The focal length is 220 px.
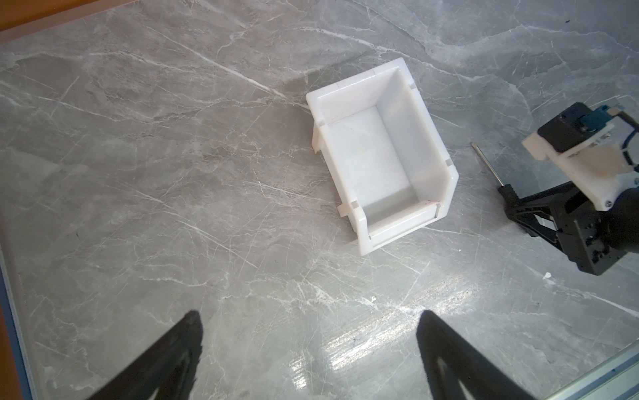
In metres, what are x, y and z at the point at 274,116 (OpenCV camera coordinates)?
(-0.058, -0.107, 0.320)

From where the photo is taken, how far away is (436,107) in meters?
0.33

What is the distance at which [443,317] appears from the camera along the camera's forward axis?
293 mm

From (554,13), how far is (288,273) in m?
0.57

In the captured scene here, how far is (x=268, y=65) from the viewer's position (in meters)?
0.33

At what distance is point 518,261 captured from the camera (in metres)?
0.31

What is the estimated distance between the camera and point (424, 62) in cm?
34.0

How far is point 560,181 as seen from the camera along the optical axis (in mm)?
323

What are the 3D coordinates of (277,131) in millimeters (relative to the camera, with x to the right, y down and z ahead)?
(-53, -86, 317)

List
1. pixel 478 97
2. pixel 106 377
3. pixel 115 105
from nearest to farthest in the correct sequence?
1. pixel 106 377
2. pixel 115 105
3. pixel 478 97

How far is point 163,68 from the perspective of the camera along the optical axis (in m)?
0.32

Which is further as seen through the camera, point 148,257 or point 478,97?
point 478,97

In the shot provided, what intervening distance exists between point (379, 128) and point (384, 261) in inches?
6.87

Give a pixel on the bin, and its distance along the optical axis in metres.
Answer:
(349, 87), 0.253 metres

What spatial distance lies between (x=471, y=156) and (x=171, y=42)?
464 mm

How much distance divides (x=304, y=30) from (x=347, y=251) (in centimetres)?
31.2

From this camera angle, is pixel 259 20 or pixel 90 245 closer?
pixel 90 245

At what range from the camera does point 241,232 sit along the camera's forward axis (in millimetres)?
297
